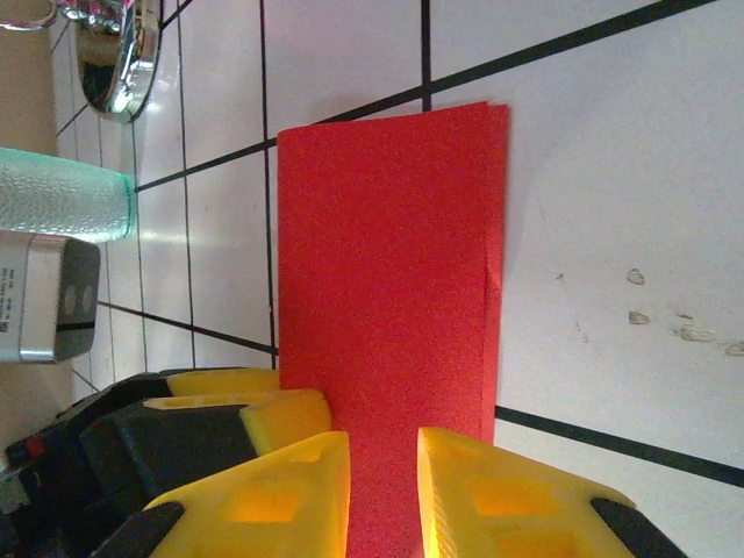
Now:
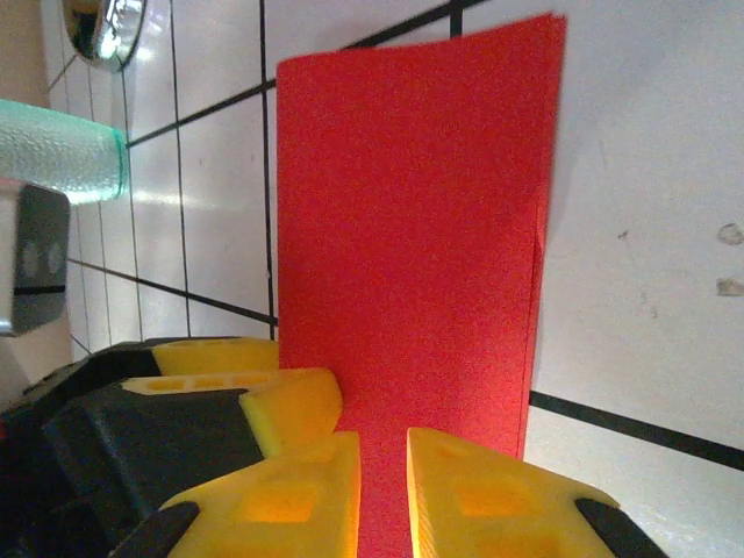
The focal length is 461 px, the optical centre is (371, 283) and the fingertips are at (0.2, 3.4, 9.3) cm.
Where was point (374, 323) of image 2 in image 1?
[359, 350]
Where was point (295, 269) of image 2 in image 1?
[293, 304]
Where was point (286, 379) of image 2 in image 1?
[282, 396]
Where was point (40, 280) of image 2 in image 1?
[76, 318]
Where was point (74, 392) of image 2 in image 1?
[99, 413]
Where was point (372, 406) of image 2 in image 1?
[357, 420]
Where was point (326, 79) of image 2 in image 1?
[320, 144]
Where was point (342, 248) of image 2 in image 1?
[332, 286]
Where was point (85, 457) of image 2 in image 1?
[111, 463]
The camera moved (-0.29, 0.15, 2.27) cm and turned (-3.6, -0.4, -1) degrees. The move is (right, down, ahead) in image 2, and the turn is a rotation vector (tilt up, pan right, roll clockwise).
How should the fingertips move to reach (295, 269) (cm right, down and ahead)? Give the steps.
Same point in image 1: (293, 304)
Lens distortion: small
Without the rotation = (293, 304) rotated by (3.6, 0.4, 1) degrees = (296, 274)
Shift in y = 274 - 269 = 5 px, too small to triangulate
Estimated depth: about 16.1 cm
Right of the camera = (x - centre x) * depth / focal length = (295 - 371) * 16.1 / 461 = -2.7 cm
Down from the camera = (y - centre y) * depth / focal length = (269 - 283) * 16.1 / 461 = -0.5 cm
From the fingertips = (right, down, depth) - fingertips = (-2.7, -0.5, 16.1) - (0.2, 3.4, 9.3) = (-2.9, -3.9, 6.8) cm
Between the fingers? no
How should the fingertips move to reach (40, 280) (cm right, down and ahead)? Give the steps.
Same point in image 1: (76, 318)
Lens distortion: small
Without the rotation = (76, 318) rotated by (3.6, 0.4, 1) degrees = (81, 284)
Shift in x = 81 - 40 = 41 px
Pixels from centre = 81 - 371 = -290 px
Depth = (focal length * move right - pixels from centre * move ahead) / shift = (461 * (-0.29) - (-290) * 2.27) / 41 = (-133.69 - (-658.3)) / 41 = 524.61 / 41 = 12.8 cm
Right of the camera = (x - centre x) * depth / focal length = (40 - 371) * 12.8 / 461 = -9.2 cm
Down from the camera = (y - centre y) * depth / focal length = (280 - 283) * 12.8 / 461 = -0.1 cm
From the fingertips = (right, down, depth) - fingertips = (-9.2, -0.1, 12.8) - (0.2, 3.4, 9.3) = (-9.4, -3.5, 3.5) cm
Between the fingers? no
